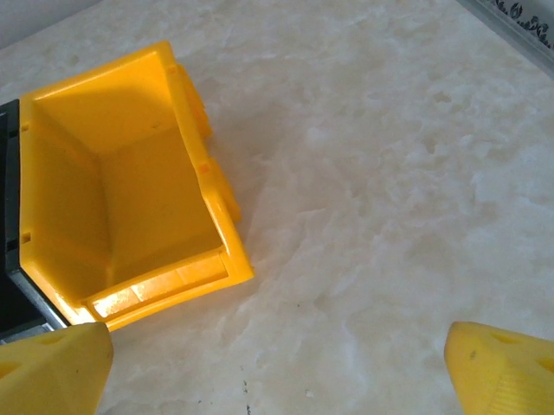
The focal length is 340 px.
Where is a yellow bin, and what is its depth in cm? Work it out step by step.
Position in the image: (212, 181)
Edges: (19, 230), (212, 157)
Size in pixels = sqrt((212 - 19)^2 + (230 - 157)^2) = 206 px
Real size ≈ 12.4 cm
Distance from the camera = focal length * real size / size in pixels = 340 * 12.4 / 206 = 20.5 cm
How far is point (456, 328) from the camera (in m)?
0.089
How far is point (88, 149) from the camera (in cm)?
30.0
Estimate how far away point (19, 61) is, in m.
0.401
